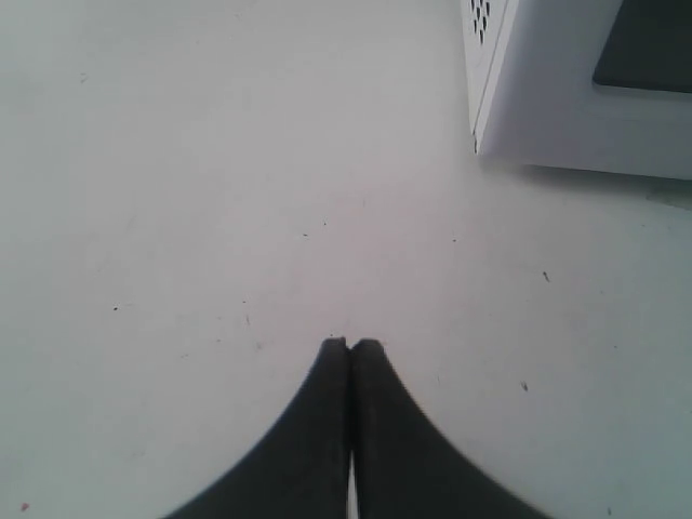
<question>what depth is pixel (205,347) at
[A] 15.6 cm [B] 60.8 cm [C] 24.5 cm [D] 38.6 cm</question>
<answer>[C] 24.5 cm</answer>
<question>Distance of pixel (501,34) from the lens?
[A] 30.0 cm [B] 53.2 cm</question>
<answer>[A] 30.0 cm</answer>
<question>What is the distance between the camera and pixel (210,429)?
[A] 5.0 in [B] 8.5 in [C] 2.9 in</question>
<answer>[B] 8.5 in</answer>
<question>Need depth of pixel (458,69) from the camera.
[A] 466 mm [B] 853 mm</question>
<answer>[A] 466 mm</answer>
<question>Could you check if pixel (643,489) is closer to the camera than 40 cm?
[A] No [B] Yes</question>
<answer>[B] Yes</answer>
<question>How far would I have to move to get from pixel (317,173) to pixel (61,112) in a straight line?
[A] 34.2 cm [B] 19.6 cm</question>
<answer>[B] 19.6 cm</answer>
